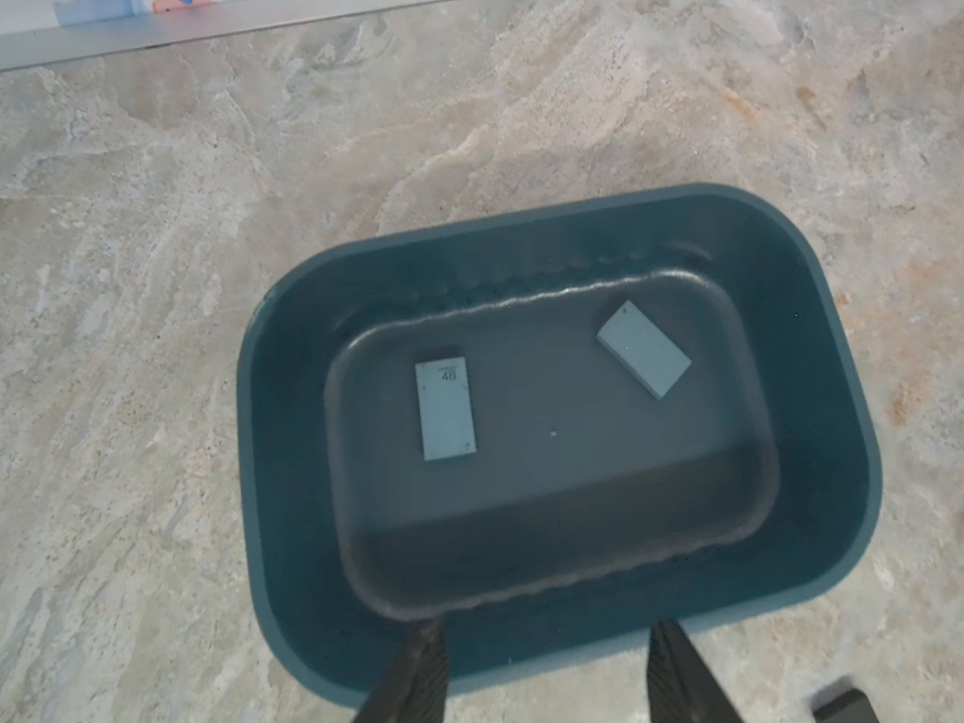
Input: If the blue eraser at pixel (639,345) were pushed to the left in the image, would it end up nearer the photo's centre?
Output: yes
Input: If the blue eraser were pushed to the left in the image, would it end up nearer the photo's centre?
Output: yes
